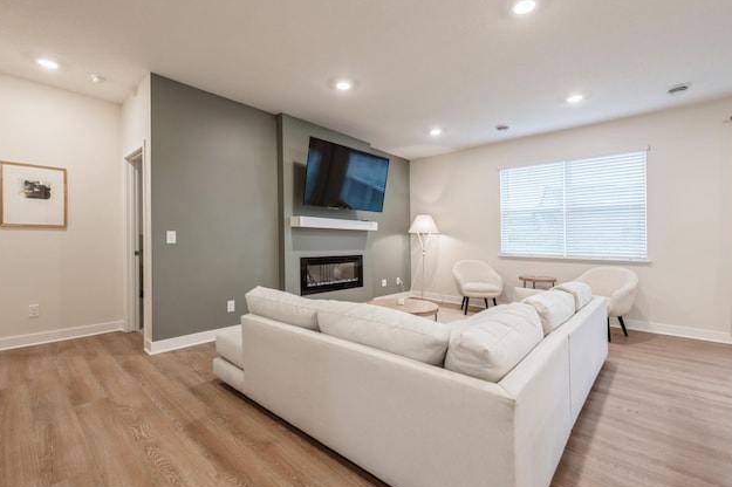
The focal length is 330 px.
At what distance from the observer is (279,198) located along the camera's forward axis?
405cm

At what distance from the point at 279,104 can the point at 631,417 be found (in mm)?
4023

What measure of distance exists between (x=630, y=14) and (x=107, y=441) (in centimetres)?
401

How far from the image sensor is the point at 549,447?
130cm

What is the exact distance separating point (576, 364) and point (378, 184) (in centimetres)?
365

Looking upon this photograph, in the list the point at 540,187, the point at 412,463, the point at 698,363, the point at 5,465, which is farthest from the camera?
the point at 540,187

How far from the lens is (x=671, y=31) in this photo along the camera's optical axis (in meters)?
2.32

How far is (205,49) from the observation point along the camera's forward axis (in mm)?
2618

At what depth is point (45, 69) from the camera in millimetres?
3006

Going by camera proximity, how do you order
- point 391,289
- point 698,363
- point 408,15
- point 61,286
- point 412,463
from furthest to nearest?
point 391,289 > point 61,286 > point 698,363 > point 408,15 > point 412,463

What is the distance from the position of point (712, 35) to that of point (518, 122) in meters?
1.87

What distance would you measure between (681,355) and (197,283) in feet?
15.2

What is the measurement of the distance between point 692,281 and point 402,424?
4124mm

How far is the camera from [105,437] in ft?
5.85

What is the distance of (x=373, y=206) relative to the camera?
4.96 meters

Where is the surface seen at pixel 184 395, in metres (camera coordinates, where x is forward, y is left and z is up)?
(2.25, 1.23, -1.03)

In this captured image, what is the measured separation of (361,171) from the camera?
182 inches

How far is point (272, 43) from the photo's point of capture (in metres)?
2.52

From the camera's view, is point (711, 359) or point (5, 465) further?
point (711, 359)

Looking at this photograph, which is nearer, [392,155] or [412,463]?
[412,463]

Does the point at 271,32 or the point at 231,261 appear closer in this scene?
the point at 271,32

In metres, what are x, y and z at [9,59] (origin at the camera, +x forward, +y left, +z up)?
(2.81, 3.00, 1.55)

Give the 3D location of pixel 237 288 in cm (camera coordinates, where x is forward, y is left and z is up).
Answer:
(368, 143, -50)
